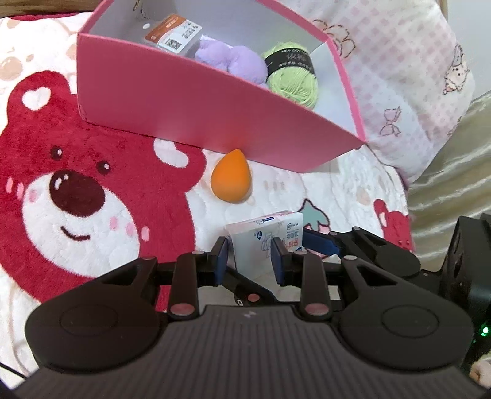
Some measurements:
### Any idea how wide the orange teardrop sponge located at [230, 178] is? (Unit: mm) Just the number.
40

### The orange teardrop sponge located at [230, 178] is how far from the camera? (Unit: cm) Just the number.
21.4

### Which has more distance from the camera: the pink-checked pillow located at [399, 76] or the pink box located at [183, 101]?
pink-checked pillow

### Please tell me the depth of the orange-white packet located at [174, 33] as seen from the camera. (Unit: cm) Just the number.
21.9

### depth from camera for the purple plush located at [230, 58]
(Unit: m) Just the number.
0.258

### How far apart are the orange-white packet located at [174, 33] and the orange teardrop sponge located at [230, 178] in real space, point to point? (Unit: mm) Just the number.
192

